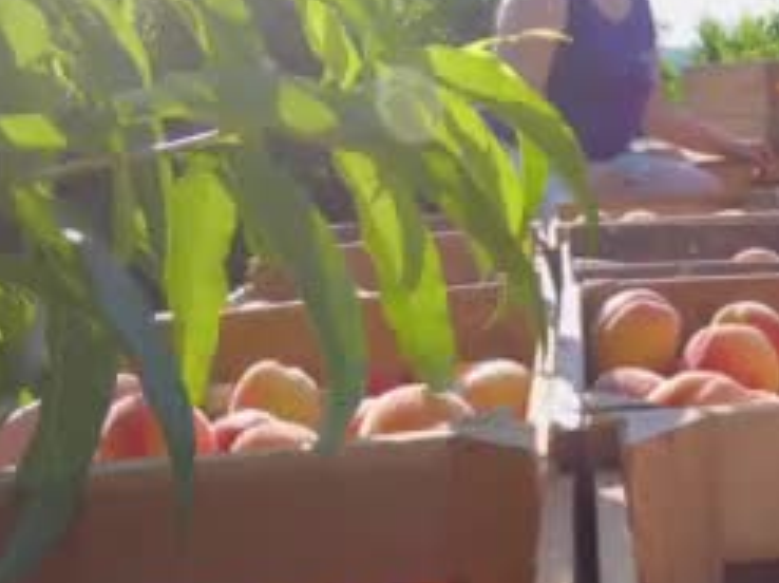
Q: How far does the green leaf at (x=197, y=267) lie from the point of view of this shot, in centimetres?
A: 96.5 centimetres
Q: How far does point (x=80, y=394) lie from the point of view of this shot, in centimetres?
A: 92.3 centimetres
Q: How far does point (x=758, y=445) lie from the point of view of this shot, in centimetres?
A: 120.9 centimetres
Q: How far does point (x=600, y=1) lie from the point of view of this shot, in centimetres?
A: 297.5 centimetres
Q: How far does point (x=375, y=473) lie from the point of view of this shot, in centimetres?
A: 119.3 centimetres
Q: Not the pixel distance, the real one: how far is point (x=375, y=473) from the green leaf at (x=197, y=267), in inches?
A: 9.9 inches
